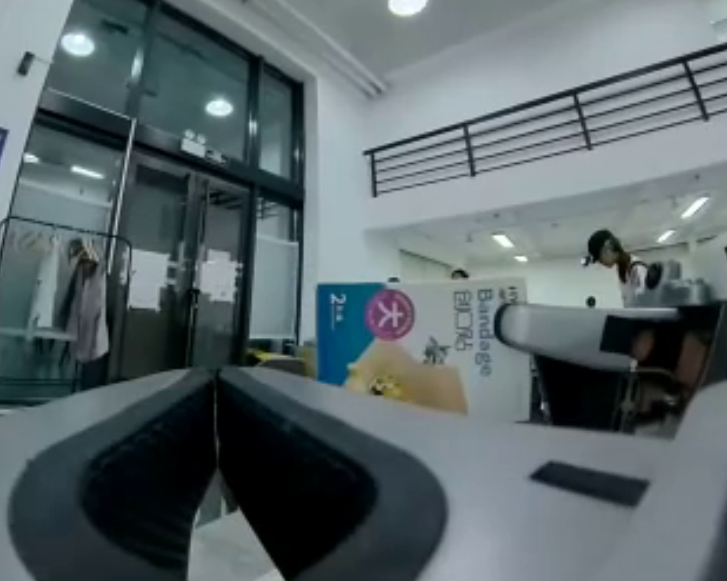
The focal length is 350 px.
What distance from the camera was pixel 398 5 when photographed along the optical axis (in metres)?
3.888

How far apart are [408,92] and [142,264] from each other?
15.798ft

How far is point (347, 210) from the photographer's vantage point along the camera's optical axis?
16.409 ft

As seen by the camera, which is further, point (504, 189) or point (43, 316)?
point (504, 189)

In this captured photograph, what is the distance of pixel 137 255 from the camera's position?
2689mm

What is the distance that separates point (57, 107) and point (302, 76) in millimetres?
3570

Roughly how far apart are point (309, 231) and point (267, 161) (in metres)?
1.070

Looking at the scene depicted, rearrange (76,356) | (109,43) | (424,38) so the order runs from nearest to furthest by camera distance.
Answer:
(76,356)
(109,43)
(424,38)

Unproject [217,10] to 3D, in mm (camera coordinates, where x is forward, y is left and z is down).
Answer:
(3019, 1429, -3187)

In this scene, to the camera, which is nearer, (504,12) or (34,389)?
(34,389)

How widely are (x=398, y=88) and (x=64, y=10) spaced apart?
197.27 inches

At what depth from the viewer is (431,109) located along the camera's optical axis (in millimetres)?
5151

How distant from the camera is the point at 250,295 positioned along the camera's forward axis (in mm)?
3887

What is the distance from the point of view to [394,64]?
5.668m

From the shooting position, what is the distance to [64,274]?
195.9 centimetres

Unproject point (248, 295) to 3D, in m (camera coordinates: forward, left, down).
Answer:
(3.861, 1.239, 0.083)

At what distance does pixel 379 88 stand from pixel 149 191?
426.1cm

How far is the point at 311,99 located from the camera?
15.182 ft

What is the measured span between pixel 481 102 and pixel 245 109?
330.0 cm

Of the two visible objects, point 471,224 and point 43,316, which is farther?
point 471,224

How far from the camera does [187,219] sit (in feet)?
10.286

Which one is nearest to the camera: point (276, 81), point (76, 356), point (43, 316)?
point (43, 316)

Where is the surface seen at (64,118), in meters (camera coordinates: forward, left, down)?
(1.923, 2.322, -1.324)
